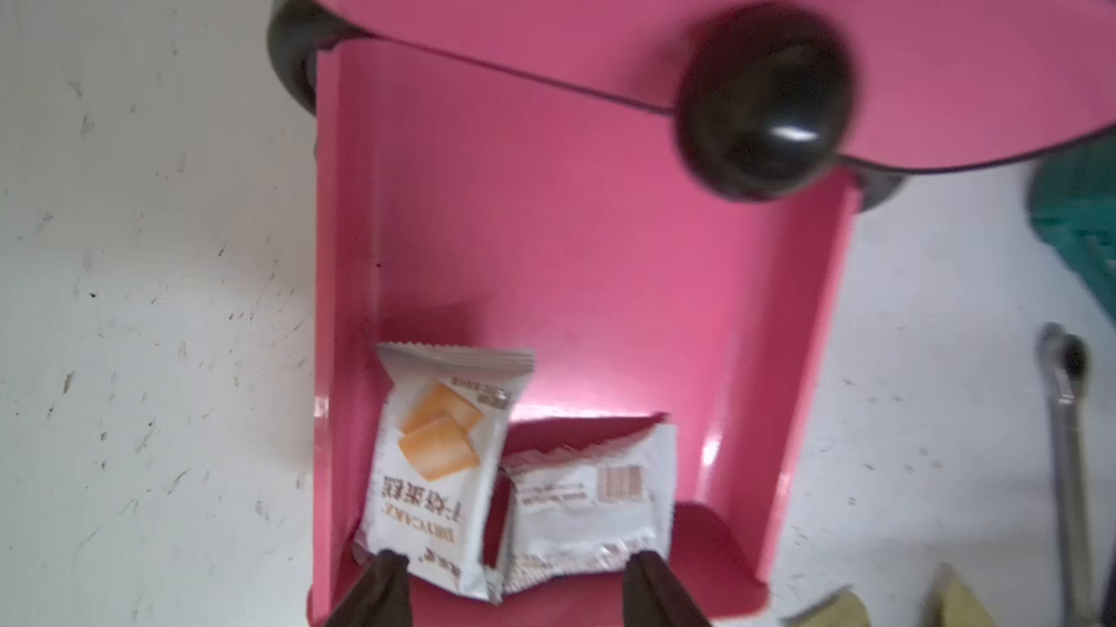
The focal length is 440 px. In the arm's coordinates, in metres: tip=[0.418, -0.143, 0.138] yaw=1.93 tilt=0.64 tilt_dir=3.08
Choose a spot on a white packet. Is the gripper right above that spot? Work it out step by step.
White packet: pixel (454, 396)
Where the gripper would land: (476, 506)
Gap right in the image ≈ -0.008 m
Gap up in the image ≈ 0.034 m
Image right, in the arm's axes = (cos(yaw), sin(yaw)) = (cos(1.93), sin(1.93)) = (-0.352, 0.936)
Image up, in the arm's axes = (-sin(yaw), cos(yaw)) = (-0.936, -0.352)
Move = gap right × image right + gap up × image up = -0.008 × (-0.352, 0.936) + 0.034 × (-0.936, -0.352) = (-0.029, -0.019) m
New position = tip + move = (0.418, -0.143) + (-0.029, -0.019) = (0.389, -0.162) m
Distance to move = √((-0.029)² + (-0.019)²) = 0.035 m
Lined up (within 0.02 m)? 0.035 ≥ 0.02, so no
